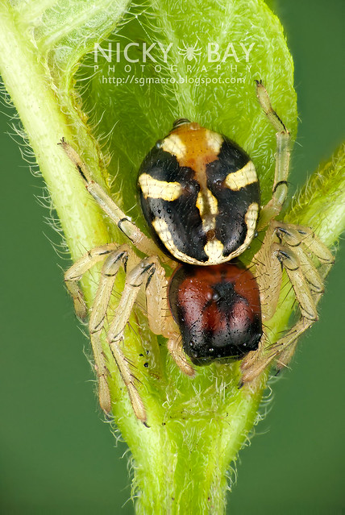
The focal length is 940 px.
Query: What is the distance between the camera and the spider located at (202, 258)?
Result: 3.2 cm
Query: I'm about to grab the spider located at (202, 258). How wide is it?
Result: 1.0 cm
